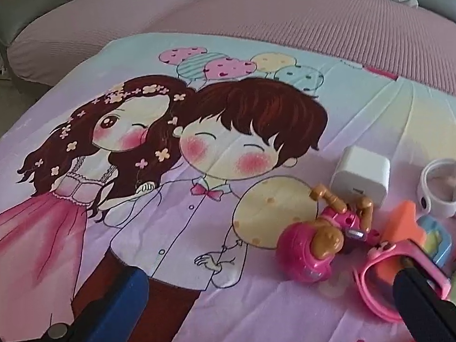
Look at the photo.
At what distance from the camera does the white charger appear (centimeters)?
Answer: Roughly 20.3 centimeters.
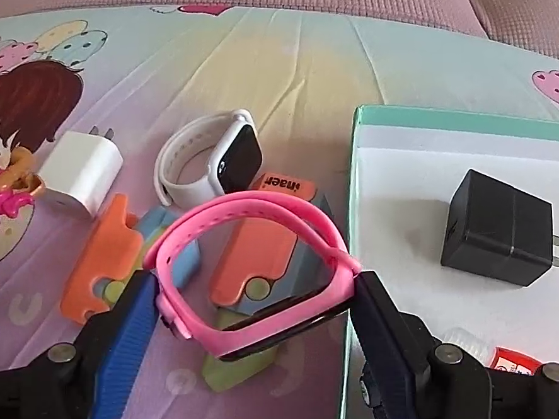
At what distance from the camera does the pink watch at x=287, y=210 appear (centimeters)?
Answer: Roughly 12.4 centimeters.
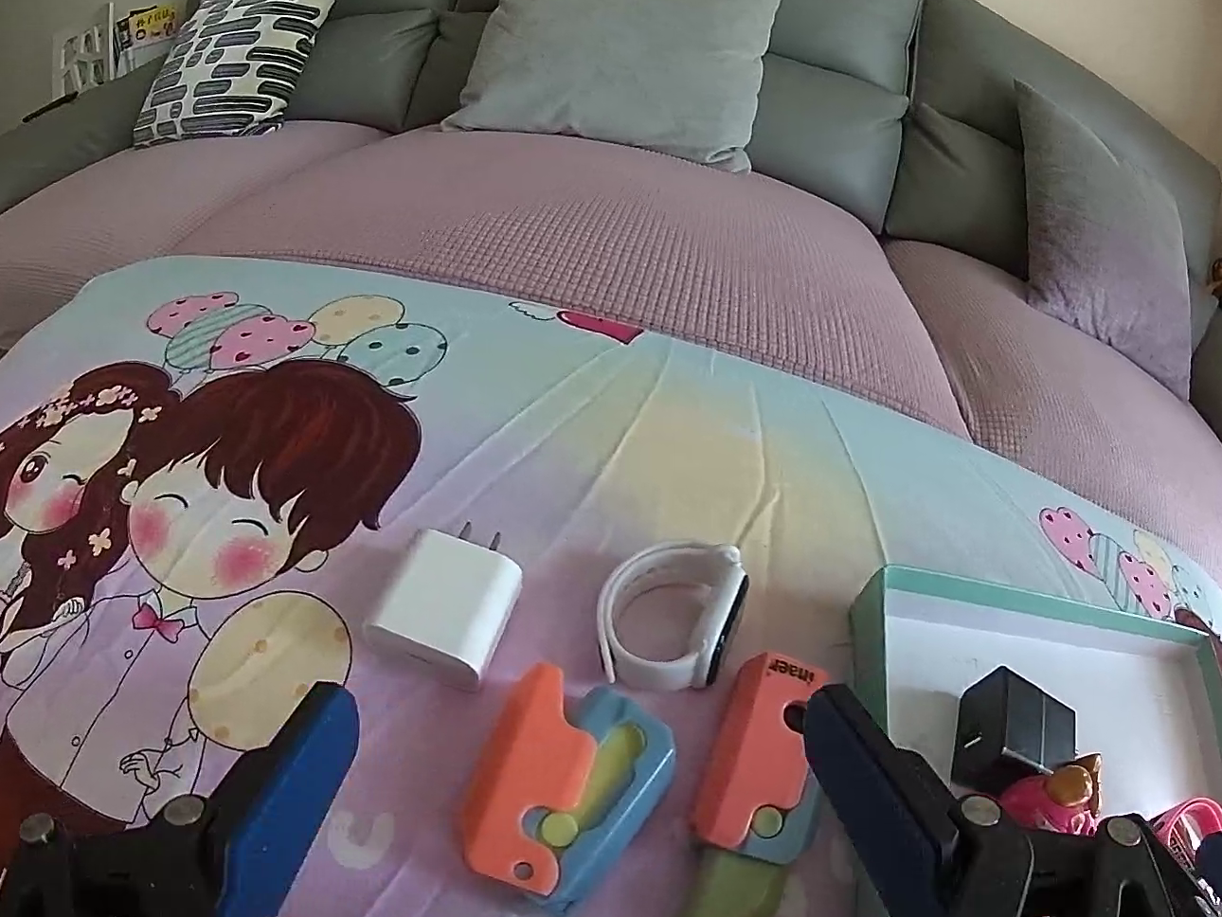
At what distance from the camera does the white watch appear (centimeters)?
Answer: Roughly 21.7 centimeters.
